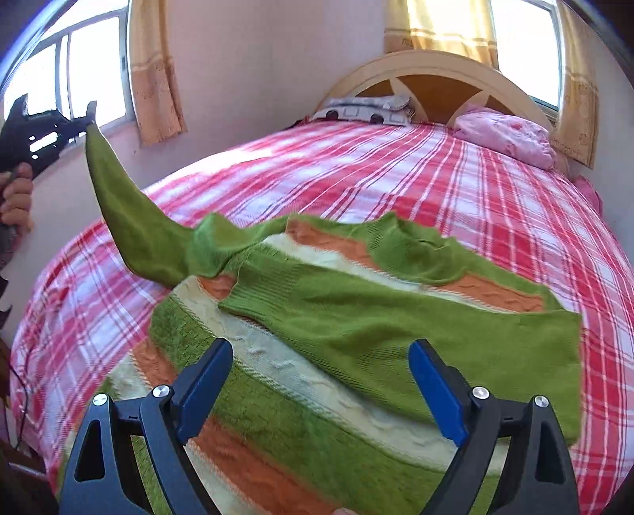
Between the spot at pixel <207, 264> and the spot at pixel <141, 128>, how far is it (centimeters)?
143.3 centimeters
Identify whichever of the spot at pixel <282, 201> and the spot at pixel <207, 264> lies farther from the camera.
the spot at pixel <282, 201>
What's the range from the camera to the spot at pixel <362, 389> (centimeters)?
14.7 centimeters
